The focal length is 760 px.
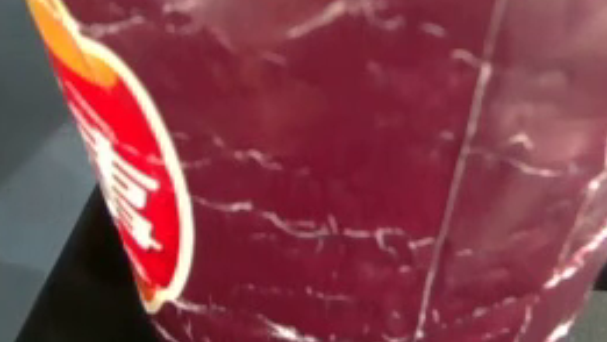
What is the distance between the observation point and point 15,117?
0.295m

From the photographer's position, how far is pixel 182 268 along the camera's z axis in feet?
0.206

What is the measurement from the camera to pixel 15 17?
32.6 centimetres

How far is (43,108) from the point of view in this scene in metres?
0.301
